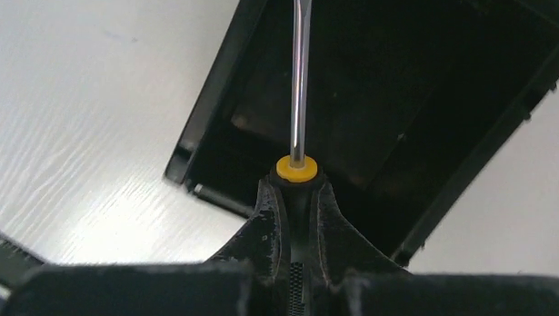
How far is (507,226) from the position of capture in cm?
26.5

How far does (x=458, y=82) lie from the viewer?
0.20m

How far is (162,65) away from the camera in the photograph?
24.3 centimetres

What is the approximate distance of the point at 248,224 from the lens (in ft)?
0.33

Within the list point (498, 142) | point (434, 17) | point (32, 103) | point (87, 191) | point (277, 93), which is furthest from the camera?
point (87, 191)

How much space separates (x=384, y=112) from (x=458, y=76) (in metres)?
0.05

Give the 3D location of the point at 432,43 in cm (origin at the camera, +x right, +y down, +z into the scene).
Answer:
(8.6, -6.5, 21.2)

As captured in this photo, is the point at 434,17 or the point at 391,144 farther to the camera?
the point at 391,144

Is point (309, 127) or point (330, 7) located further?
point (309, 127)

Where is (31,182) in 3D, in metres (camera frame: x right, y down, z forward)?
(-0.180, 0.018, 0.297)

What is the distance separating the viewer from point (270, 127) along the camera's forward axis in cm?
25.1

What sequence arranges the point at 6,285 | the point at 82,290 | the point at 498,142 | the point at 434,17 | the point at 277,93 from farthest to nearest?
the point at 6,285 > the point at 277,93 > the point at 434,17 > the point at 498,142 > the point at 82,290

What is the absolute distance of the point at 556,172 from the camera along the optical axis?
241 mm

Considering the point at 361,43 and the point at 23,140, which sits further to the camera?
the point at 23,140

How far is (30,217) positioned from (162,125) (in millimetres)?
140

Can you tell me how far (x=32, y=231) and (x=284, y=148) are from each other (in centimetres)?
21.4

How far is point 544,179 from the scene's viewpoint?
0.803ft

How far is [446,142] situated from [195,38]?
153 millimetres

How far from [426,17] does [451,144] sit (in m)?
0.07

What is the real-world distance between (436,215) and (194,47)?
16.5 centimetres

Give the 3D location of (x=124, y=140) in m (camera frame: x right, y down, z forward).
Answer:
(-0.104, -0.012, 0.271)

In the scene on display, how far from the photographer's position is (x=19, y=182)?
29.8 cm

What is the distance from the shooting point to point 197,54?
0.778ft
